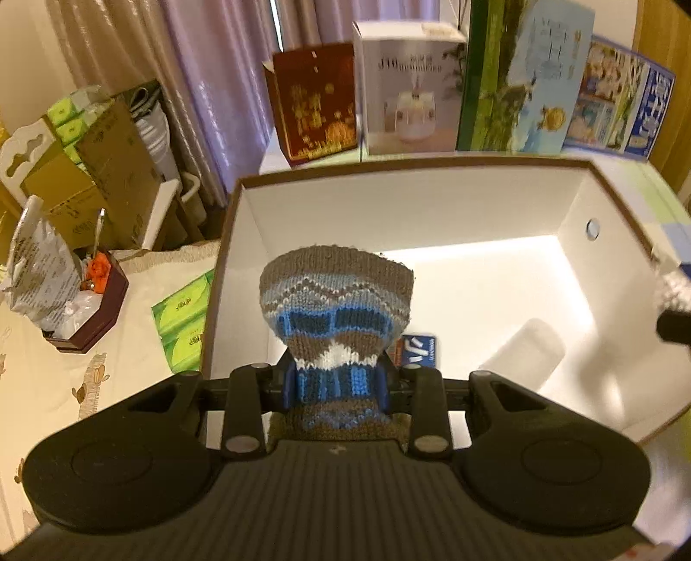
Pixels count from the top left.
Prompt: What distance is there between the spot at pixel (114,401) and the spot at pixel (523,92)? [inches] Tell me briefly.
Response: Somewhere around 36.6 inches.

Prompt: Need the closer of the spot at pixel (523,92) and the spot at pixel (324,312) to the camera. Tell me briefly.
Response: The spot at pixel (324,312) is in front.

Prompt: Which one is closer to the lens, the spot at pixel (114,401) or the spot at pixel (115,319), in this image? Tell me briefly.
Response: The spot at pixel (114,401) is nearer.

